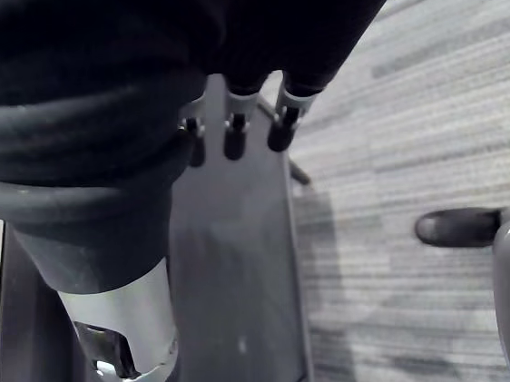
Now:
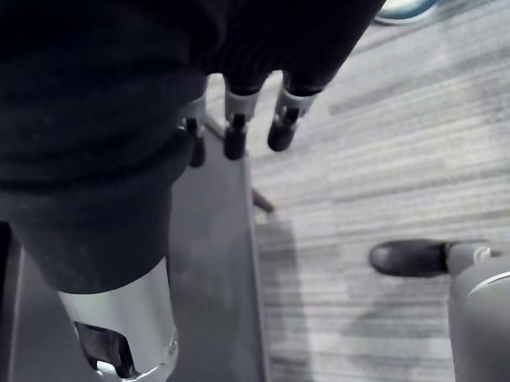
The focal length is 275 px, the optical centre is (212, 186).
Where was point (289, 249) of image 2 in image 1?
[327, 221]
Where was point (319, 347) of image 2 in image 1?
[358, 317]
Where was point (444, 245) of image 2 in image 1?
[498, 213]
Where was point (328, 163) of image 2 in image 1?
[369, 131]
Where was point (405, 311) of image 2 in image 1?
[452, 283]
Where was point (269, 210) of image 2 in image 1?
[306, 182]
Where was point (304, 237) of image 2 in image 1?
[343, 209]
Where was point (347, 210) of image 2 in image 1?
[390, 179]
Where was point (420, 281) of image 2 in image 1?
[470, 252]
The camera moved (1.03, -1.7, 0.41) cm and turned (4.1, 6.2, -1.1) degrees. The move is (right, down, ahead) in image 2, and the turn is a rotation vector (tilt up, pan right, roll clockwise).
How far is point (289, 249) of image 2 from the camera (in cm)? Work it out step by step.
In image 1: (327, 221)
Lens distortion: small
Without the rotation = (327, 221) rotated by (-4.1, -6.2, 1.1) degrees = (294, 241)
Disparity in y = 241 − 249 = -8 px, too small to triangulate
Depth ≈ 63.8 cm
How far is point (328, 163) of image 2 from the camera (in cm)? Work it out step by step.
In image 1: (369, 131)
Lens distortion: small
Without the rotation = (369, 131) rotated by (-4.1, -6.2, 1.1) degrees = (331, 156)
Disparity in y = 156 − 163 = -7 px, too small to triangulate
Depth ≈ 62.9 cm
